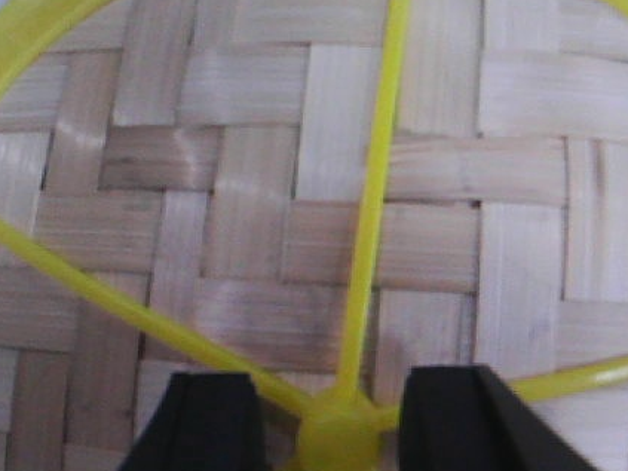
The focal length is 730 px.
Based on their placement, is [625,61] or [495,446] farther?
[625,61]

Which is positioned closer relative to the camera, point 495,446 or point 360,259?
point 495,446

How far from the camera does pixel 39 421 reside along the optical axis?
146 mm

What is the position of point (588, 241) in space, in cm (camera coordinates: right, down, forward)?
(5.2, 0.1, 14.0)

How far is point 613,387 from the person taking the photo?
138 millimetres

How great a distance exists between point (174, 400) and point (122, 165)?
2.36 inches

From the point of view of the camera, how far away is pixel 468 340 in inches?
5.34

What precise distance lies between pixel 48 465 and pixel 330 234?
2.85 inches

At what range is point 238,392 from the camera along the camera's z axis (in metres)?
0.105

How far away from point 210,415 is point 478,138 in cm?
7.5

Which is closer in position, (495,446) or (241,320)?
(495,446)

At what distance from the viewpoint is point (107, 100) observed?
0.492ft

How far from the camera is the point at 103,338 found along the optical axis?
0.143 metres

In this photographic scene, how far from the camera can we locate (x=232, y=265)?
139 mm

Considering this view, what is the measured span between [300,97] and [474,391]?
0.218 feet

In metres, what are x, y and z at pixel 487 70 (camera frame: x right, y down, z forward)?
(0.034, -0.032, 0.144)

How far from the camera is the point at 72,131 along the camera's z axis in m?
0.150

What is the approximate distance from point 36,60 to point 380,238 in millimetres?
82

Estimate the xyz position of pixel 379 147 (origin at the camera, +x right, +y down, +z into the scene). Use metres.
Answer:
(0.013, -0.017, 0.140)

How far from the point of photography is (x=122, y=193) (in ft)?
0.477

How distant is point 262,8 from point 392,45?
0.028m
